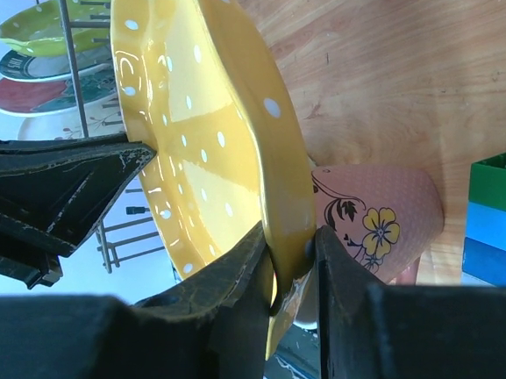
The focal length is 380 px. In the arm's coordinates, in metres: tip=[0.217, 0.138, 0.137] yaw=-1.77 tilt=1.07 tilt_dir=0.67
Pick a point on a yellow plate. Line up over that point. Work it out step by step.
Yellow plate: at (207, 110)
Going straight down, the gripper lands at: (468, 180)
Error right in the picture ≈ -0.066 m
Error up in the picture ≈ 0.043 m
Picture right, in the arm's axes = (cos(yaw), sin(yaw)) = (cos(-1.77), sin(-1.77)) = (-0.198, -0.980)
Picture up, in the arm's axes = (-sin(yaw), cos(yaw)) = (0.980, -0.198)
Move = error right × picture right + error up × picture up = -0.066 × (-0.198, -0.980) + 0.043 × (0.980, -0.198) = (0.055, 0.056) m
New position = tip + move = (0.217, 0.138) + (0.055, 0.056) = (0.272, 0.194) m
Length of the move = √(0.055² + 0.056²) = 0.078 m
Already lined up (within 0.02 m)? 0.078 ≥ 0.02, so no
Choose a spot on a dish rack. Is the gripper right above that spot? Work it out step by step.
Dish rack: at (106, 250)
Going straight down, the gripper lands at: (468, 180)
Error right in the picture ≈ -0.317 m
Error up in the picture ≈ -0.120 m
Picture right, in the arm's axes = (cos(yaw), sin(yaw)) = (cos(-1.77), sin(-1.77)) = (-0.198, -0.980)
Picture up, in the arm's axes = (-sin(yaw), cos(yaw)) = (0.980, -0.198)
Move = error right × picture right + error up × picture up = -0.317 × (-0.198, -0.980) + (-0.120) × (0.980, -0.198) = (-0.055, 0.334) m
New position = tip + move = (0.217, 0.138) + (-0.055, 0.334) = (0.162, 0.472) m
Length of the move = √((-0.055)² + 0.334²) = 0.338 m
Lined up (within 0.02 m)? 0.338 ≥ 0.02, so no
